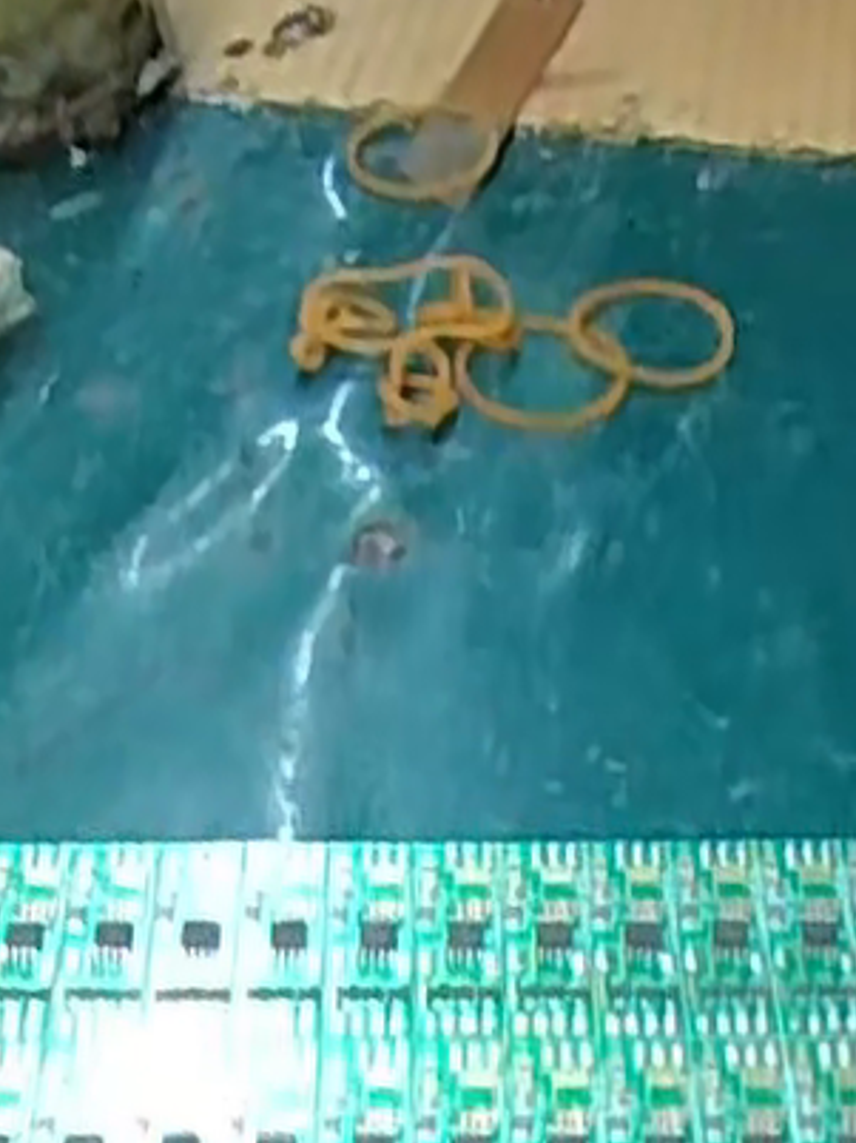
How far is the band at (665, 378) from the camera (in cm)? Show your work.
Endpoints: (565, 320), (736, 344)
Physical size ≈ 3.2 cm
Size in the image = sqrt((736 - 565)^2 + (344 - 320)^2) = 173 px
Focal length ≈ 1930 px
Depth = focal length * physical size / size in the image = 1930 * 3.2 / 173 = 35.7 cm
